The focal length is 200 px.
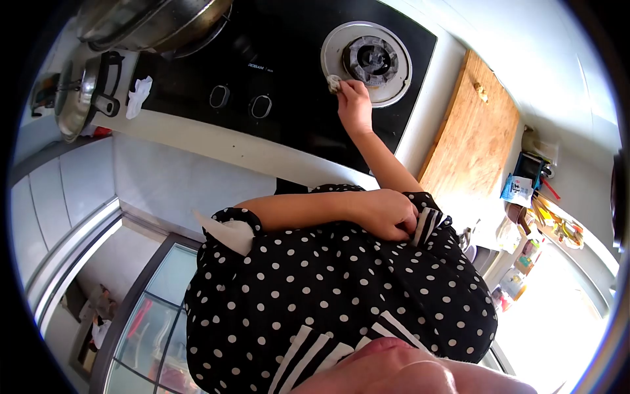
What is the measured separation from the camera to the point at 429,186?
477 millimetres

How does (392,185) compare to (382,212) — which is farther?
(392,185)

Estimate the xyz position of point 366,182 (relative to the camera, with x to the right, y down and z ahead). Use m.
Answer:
(0.117, -0.046, 0.488)

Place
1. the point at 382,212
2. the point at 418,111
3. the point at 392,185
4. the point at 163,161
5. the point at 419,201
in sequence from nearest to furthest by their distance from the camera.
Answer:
the point at 382,212, the point at 419,201, the point at 392,185, the point at 418,111, the point at 163,161

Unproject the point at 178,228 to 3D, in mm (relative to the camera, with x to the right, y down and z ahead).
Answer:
(-1107, 219, 1291)

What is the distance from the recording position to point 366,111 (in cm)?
35.4

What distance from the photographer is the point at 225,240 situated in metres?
0.23

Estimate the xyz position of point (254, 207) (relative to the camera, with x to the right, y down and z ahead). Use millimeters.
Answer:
(-94, 9, 281)

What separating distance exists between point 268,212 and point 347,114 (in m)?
0.23

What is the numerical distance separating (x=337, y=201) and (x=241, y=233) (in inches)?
5.17

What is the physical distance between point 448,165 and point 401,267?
39.3 centimetres

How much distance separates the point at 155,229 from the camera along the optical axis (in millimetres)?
1260

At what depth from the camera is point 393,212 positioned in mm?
249

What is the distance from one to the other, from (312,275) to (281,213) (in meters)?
0.10

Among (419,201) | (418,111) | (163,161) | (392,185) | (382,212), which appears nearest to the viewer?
(382,212)

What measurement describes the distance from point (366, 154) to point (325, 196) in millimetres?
155

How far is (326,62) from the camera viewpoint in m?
0.36

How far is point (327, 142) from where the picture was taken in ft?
2.63

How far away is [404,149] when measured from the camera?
45.4cm

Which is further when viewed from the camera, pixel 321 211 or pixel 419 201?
pixel 419 201

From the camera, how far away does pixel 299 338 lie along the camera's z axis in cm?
14.5

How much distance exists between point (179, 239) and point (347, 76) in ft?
5.21
